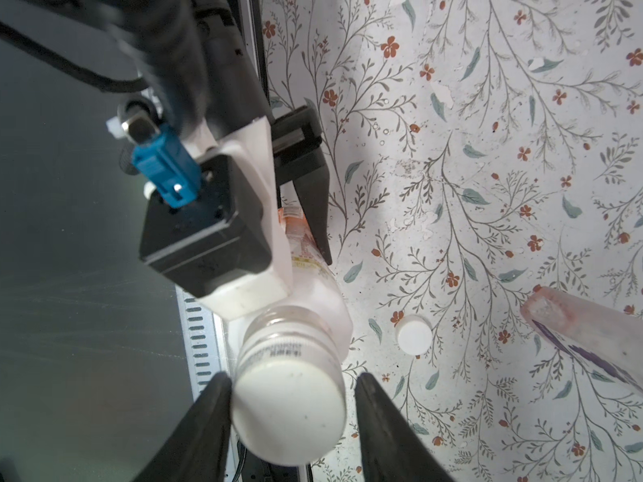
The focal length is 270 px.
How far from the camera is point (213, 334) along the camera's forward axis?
31.6 cm

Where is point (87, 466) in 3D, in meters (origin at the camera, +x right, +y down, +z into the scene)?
(-0.310, 0.279, 0.330)

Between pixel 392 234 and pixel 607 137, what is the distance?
0.788ft

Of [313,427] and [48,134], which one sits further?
[48,134]

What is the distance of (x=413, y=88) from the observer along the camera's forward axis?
0.976ft

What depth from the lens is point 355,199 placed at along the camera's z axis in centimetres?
30.8

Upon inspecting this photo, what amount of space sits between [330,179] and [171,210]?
24.4cm

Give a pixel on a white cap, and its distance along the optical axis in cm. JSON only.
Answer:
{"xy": [289, 412], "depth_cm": 8.5}

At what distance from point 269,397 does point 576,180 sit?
0.388 m

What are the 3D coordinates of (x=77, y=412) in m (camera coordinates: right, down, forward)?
(-0.316, 0.207, 0.320)

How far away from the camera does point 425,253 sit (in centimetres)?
32.1

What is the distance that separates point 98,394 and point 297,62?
44.7 cm

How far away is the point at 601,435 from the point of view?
1.184ft

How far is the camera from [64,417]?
0.320 metres

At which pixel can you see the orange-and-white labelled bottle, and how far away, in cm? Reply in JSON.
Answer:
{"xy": [322, 298], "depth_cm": 11.6}

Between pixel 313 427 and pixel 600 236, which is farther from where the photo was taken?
pixel 600 236

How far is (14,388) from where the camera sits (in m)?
0.311

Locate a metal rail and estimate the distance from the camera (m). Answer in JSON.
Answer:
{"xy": [199, 333], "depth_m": 0.316}

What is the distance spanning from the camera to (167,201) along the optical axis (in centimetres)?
6.9
